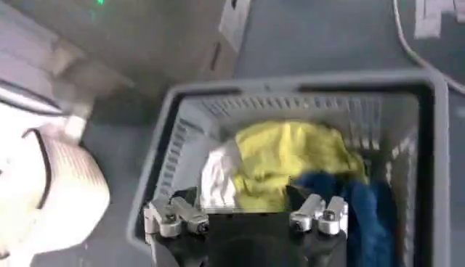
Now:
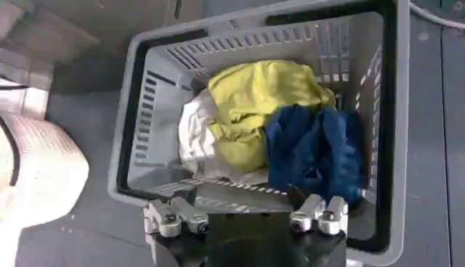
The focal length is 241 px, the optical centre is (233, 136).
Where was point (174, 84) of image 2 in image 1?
[203, 132]
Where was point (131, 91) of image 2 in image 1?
[161, 137]
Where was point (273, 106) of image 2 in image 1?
[299, 167]
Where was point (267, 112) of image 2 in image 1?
[292, 173]
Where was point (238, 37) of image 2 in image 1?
[270, 99]
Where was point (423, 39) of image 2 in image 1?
[462, 116]
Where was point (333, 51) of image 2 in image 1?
[364, 120]
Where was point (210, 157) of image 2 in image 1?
[229, 208]
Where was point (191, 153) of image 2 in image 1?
[211, 201]
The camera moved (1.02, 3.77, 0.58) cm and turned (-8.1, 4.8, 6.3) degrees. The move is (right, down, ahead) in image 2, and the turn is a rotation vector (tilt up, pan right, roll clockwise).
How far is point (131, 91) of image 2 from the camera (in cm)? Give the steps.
In image 1: (161, 137)
Lens distortion: small
With the camera's turn undone = (161, 137) rotated by (8.1, -4.8, -6.3) degrees = (136, 112)
Shift in y = 112 − 91 = 21 px
Pixels from centre = 112 − 136 = -24 px
Depth = (focal length × move down − pixels from centre × move ahead) / shift = (241 × 3.77 − (-24) × 0.58) / 21 = (908.57 − (-13.92)) / 21 = 922.49 / 21 = 43.9 cm
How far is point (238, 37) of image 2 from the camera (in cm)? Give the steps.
In image 1: (270, 99)
Lens distortion: small
With the camera's turn undone = (270, 99) rotated by (8.1, -4.8, -6.3) degrees = (244, 61)
Shift in y = 61 − 37 = 24 px
Pixels from centre = 61 − 136 = -75 px
Depth = (focal length × move down − pixels from centre × move ahead) / shift = (241 × 3.77 − (-75) × 0.58) / 24 = (908.57 − (-43.5)) / 24 = 952.07 / 24 = 39.7 cm
